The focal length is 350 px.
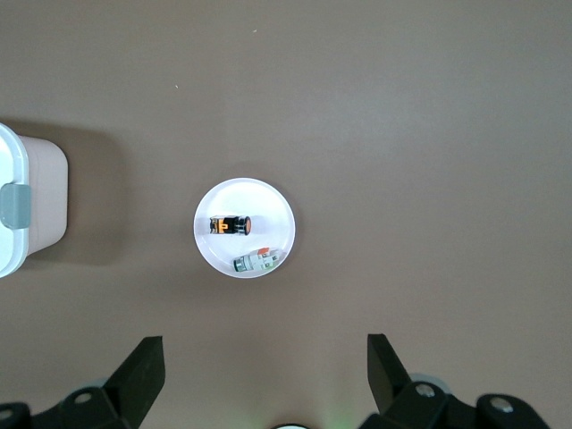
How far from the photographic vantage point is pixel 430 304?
2.124 feet

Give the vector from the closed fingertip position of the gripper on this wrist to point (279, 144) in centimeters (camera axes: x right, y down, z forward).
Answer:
(-0.4, -18.8, 45.4)

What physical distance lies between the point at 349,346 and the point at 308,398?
13.7cm

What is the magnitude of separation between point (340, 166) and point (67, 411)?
1.845 ft

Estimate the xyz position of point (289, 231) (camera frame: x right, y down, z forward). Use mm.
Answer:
(2, 29, 628)

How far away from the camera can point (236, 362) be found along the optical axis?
679 mm

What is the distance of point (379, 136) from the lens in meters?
0.608

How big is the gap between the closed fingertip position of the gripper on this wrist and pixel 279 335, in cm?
53.3

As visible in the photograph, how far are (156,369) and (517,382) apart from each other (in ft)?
2.510

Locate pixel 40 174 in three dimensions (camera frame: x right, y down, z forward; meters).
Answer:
(-0.393, -0.066, 0.544)

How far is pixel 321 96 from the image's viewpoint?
0.603 meters

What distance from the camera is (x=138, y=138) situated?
24.65 inches

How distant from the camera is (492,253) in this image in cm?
62.9

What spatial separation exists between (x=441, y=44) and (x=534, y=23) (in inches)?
6.04

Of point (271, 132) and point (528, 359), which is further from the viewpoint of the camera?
point (528, 359)

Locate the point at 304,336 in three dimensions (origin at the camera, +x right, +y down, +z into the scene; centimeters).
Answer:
(3.2, 23.3, 66.6)

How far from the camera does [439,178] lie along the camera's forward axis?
2.015 ft

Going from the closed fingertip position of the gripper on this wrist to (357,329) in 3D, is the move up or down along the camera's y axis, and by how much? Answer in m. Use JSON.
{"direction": "down", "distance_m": 0.157}

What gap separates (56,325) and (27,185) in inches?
13.09

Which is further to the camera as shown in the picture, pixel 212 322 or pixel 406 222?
pixel 212 322

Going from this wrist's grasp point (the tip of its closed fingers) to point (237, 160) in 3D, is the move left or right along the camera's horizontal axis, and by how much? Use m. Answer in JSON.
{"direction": "left", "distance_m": 0.080}

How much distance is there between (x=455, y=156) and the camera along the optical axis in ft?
1.994

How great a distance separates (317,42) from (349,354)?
57.6cm

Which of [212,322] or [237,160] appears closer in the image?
[237,160]

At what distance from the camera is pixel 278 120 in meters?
0.612
